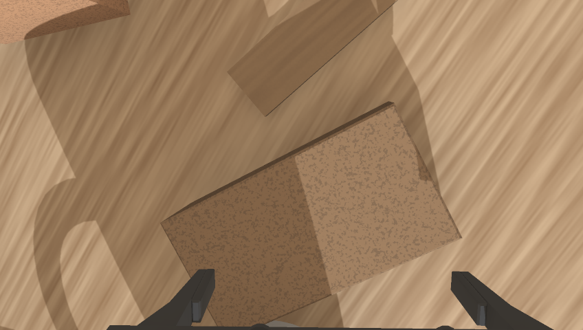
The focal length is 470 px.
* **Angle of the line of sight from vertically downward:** 12°
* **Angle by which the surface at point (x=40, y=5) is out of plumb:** 0°
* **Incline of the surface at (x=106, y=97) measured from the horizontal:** 0°
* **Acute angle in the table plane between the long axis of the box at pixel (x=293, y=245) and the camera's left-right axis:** 28°
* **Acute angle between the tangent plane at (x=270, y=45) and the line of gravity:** 90°
